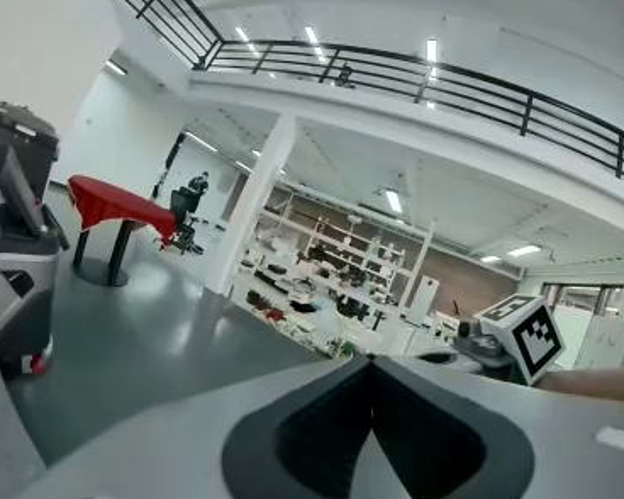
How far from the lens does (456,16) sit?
7.933ft

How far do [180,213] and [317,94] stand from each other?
365.3cm

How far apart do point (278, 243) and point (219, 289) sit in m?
0.881

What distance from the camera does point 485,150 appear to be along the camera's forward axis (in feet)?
6.460

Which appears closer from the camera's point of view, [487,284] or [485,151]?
[485,151]

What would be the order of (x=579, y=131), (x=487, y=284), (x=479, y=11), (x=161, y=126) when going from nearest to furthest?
(x=579, y=131) < (x=479, y=11) < (x=161, y=126) < (x=487, y=284)

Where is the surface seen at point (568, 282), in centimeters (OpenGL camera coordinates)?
(546.3, -84.4, -381.8)

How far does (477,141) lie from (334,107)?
159.5cm

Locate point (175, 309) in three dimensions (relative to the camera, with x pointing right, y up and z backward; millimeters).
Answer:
(-1257, -550, -2296)

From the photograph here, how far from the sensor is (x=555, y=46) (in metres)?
1.874

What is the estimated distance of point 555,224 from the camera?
8.760 feet

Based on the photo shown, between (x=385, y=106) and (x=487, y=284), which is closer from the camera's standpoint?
(x=385, y=106)

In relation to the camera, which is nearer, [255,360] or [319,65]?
[255,360]

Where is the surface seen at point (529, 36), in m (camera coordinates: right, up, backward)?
(2.834, 2.978, -2.014)

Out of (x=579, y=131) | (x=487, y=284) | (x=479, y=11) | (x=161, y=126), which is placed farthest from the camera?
(x=487, y=284)

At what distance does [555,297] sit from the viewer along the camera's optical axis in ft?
14.663

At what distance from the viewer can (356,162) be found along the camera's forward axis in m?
4.303

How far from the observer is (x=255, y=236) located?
3177 mm

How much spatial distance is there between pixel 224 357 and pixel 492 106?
356.1 centimetres

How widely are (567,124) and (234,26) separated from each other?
26.742 ft

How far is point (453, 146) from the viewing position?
2100mm

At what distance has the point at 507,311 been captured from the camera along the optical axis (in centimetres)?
21.1

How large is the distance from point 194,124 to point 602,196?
765.9 centimetres
